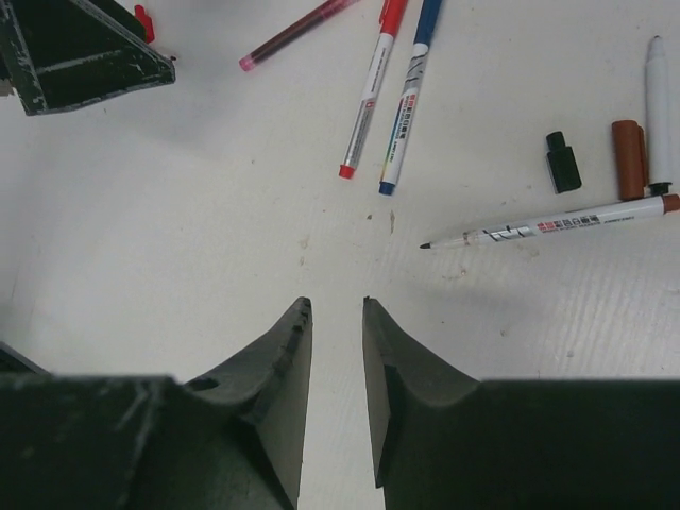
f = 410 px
The distance separating the surface at (391, 189) and the surface at (153, 175) is roughly 23 centimeters.
Seen from the camera, the surface at (391, 189) lies at a depth of 27 centimeters.
Between the surface at (469, 80) and the surface at (12, 279), the one that comes first in depth is the surface at (469, 80).
The surface at (153, 175) has a depth from the camera of 37 centimeters.
Between the surface at (116, 235) and the surface at (510, 295), the lens is nearest to the surface at (510, 295).
The real-world distance between the surface at (12, 279) and the surface at (510, 295) is approximately 51 centimeters.
The photo places the surface at (635, 37) at a depth of 23 centimeters.
